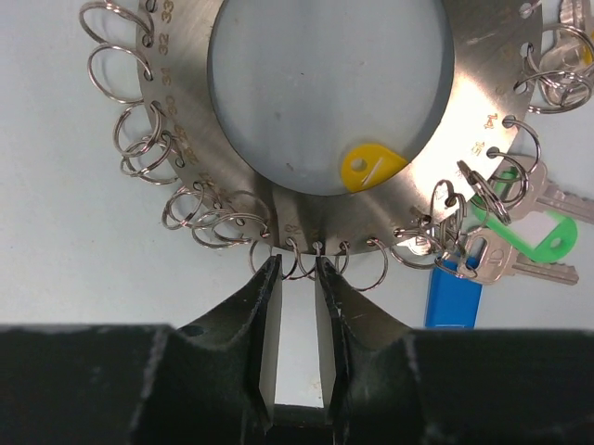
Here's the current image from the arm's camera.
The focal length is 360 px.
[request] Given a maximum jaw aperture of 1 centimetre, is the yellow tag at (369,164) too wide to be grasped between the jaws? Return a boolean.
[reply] true
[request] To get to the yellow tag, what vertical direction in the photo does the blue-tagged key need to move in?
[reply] up
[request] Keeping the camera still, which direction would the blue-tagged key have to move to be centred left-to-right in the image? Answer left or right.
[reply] left
